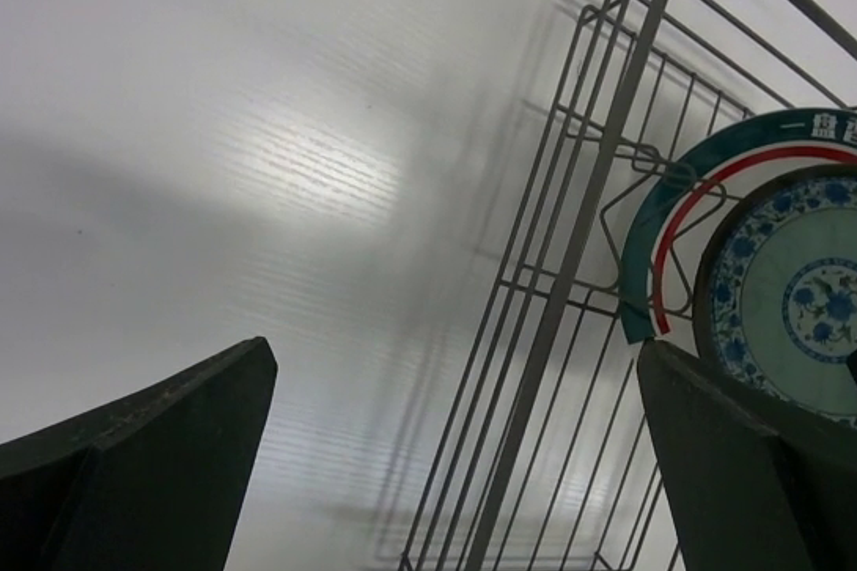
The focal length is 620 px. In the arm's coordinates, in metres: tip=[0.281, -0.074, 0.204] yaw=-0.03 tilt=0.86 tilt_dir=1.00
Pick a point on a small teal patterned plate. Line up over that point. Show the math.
Small teal patterned plate: at (840, 258)
Spot straight below the gripper: (268, 257)
Offset right in the picture ≈ 0.268 m
Offset up in the picture ≈ -0.006 m
Picture right, in the arm's axes = (cos(yaw), sin(yaw)) = (cos(-0.03), sin(-0.03)) = (1.000, -0.030)
Picture up, in the arm's axes = (-sin(yaw), cos(yaw)) = (0.030, 1.000)
Move = offset right * picture right + offset up * picture up = 0.268 * (1.000, -0.030) + (-0.006) * (0.030, 1.000) = (0.268, -0.014) m
New position = tip + move = (0.281, -0.074) + (0.268, -0.014) = (0.549, -0.088) m
Length of the move = sqrt(0.268^2 + (-0.014)^2) = 0.268 m
Already lined up (within 0.02 m)? 0.268 >= 0.02, so no
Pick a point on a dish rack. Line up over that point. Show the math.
Dish rack: at (543, 513)
Spot straight below the gripper: (268, 257)
Offset right in the picture ≈ 0.179 m
Offset up in the picture ≈ -0.201 m
Picture right, in the arm's axes = (cos(yaw), sin(yaw)) = (cos(-0.03), sin(-0.03)) = (1.000, -0.030)
Picture up, in the arm's axes = (-sin(yaw), cos(yaw)) = (0.030, 1.000)
Move = offset right * picture right + offset up * picture up = 0.179 * (1.000, -0.030) + (-0.201) * (0.030, 1.000) = (0.173, -0.206) m
New position = tip + move = (0.281, -0.074) + (0.173, -0.206) = (0.454, -0.280) m
Length of the move = sqrt(0.173^2 + (-0.206)^2) = 0.269 m
Already lined up (within 0.02 m)? 0.269 >= 0.02, so no
